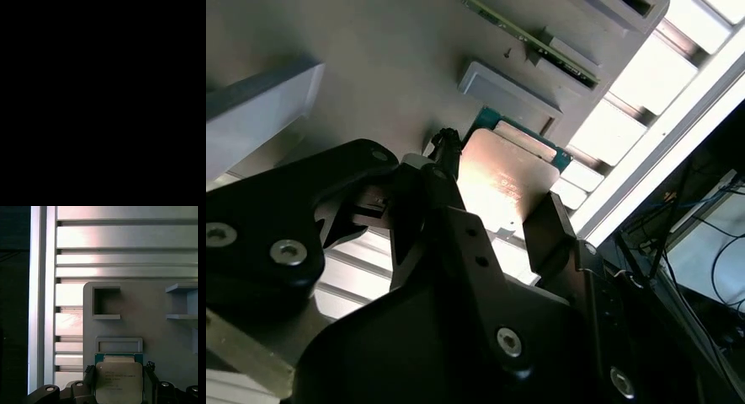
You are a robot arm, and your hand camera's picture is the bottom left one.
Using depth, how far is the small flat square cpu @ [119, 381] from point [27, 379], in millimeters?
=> 1056 mm
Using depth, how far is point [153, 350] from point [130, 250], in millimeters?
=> 136 mm
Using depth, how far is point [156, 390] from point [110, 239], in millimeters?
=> 188 mm
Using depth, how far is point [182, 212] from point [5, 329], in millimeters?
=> 1178 mm
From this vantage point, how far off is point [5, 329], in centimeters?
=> 109.8 cm
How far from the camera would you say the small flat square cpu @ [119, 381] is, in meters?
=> 0.146 m
